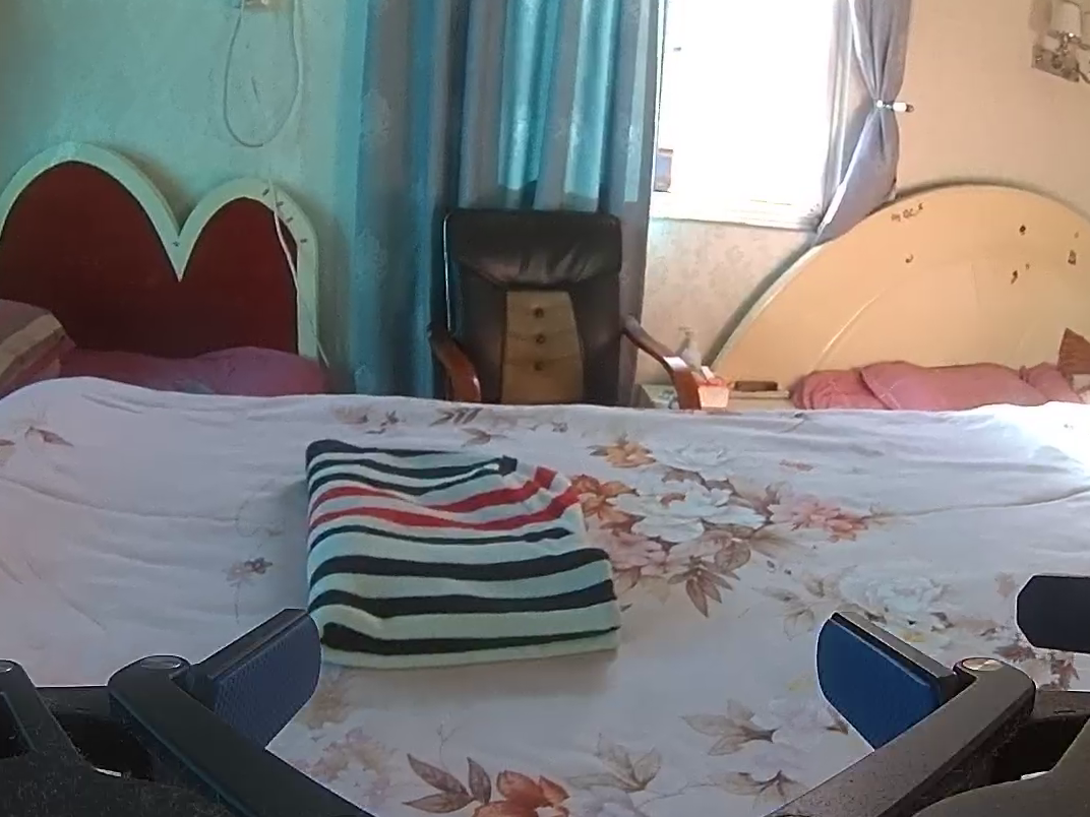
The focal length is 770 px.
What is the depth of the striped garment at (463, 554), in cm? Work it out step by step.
True size ≈ 23.1 cm
Edges: (306, 554), (606, 554)
Size in pixels = 606 - 306 = 300 px
Distance = focal length * true size / size in pixels = 770 * 23.1 / 300 = 59.3 cm
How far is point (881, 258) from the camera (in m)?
2.214
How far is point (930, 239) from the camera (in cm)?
220.6
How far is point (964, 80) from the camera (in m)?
2.032
